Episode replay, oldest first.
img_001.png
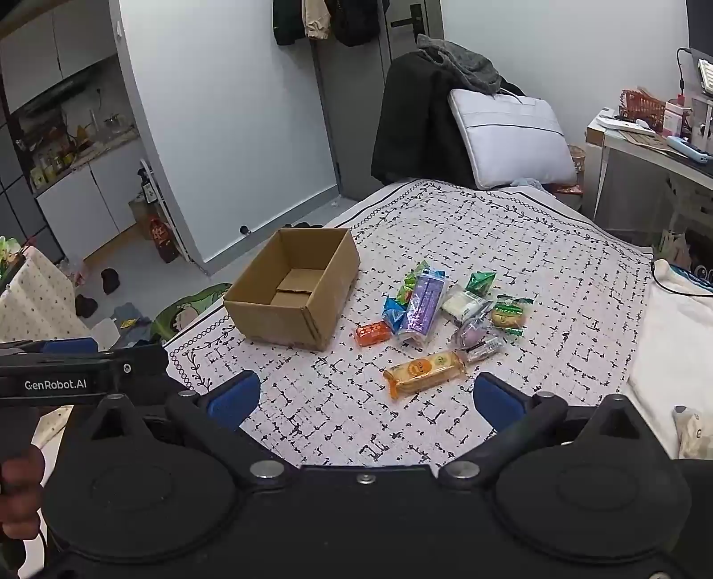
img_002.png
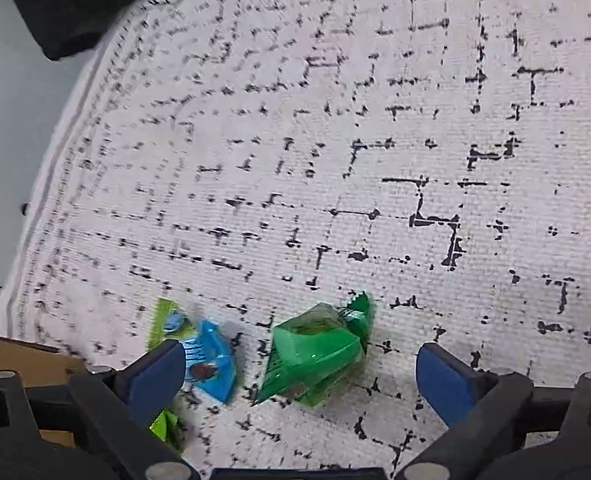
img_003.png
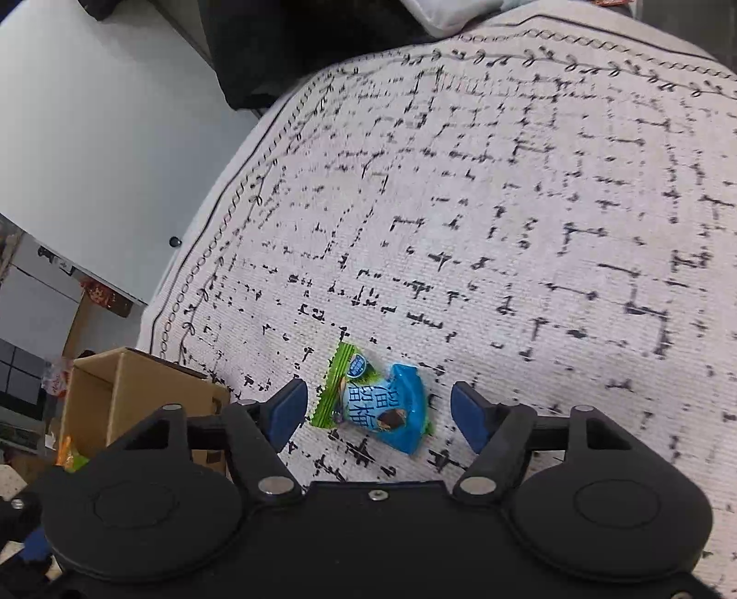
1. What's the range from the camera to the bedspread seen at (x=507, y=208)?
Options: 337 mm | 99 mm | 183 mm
183 mm
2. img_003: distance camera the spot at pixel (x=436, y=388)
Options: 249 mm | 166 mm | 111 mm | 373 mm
166 mm
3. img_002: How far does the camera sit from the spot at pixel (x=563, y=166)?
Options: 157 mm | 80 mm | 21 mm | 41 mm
157 mm
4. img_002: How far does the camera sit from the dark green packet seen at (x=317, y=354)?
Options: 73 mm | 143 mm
143 mm
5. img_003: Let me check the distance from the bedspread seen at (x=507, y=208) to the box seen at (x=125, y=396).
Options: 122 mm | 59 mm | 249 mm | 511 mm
249 mm
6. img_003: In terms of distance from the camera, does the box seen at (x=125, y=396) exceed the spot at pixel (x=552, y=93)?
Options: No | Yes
No
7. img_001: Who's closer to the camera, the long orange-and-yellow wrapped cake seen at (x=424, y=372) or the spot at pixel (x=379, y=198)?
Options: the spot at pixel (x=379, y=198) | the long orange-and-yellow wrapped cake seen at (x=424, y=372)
the long orange-and-yellow wrapped cake seen at (x=424, y=372)
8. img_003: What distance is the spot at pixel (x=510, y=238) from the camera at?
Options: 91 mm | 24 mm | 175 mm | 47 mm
175 mm
